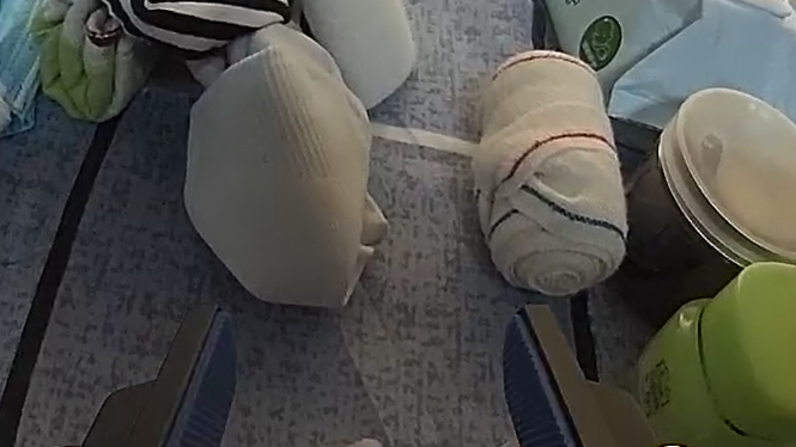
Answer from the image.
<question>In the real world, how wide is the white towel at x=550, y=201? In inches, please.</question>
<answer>1.8 inches</answer>
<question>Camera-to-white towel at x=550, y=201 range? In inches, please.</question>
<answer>8.1 inches</answer>
